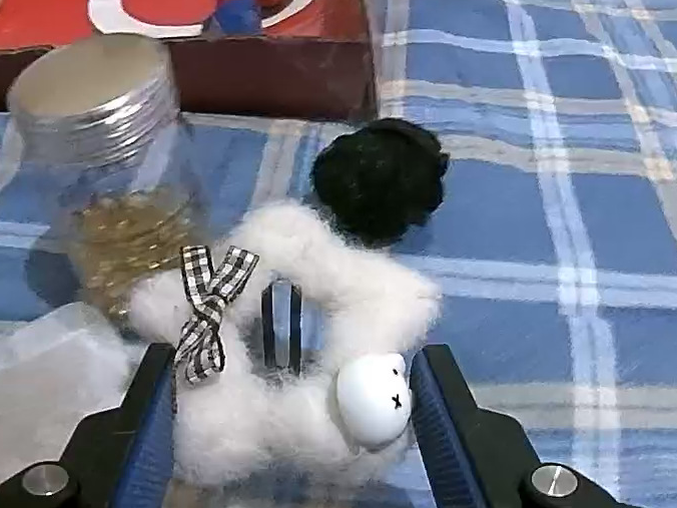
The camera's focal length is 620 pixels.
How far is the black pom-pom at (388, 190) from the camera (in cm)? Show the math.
Actual size ≈ 3.5 cm
Endpoints: (352, 133), (412, 228)
Size in the image = √((412 − 352)² + (228 − 133)²) = 112 px
Distance = focal length × actual size / size in the image = 620 × 3.5 / 112 = 19.4 cm
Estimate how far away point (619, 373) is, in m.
0.149
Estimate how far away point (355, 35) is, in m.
0.213
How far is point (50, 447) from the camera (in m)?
0.141
